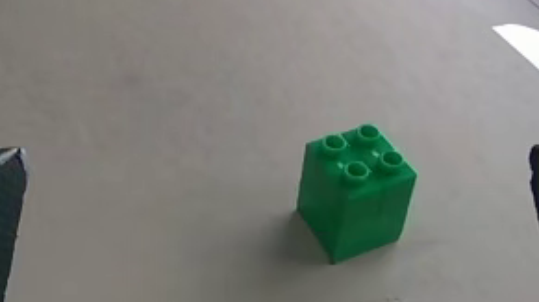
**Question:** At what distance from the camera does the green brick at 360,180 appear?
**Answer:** 25.0 centimetres

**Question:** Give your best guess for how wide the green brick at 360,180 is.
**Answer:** 4.7 centimetres

